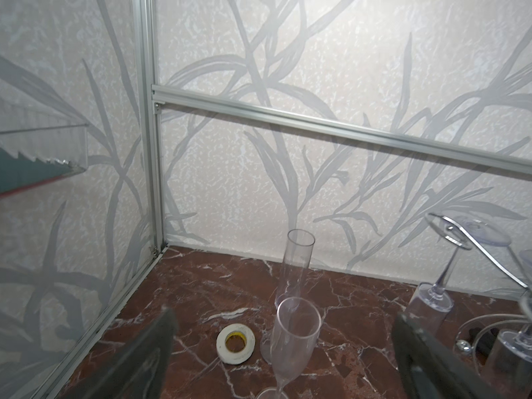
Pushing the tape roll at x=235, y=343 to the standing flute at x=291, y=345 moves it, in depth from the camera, closer
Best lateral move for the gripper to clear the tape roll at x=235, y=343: right.
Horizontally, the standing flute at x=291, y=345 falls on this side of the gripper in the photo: right
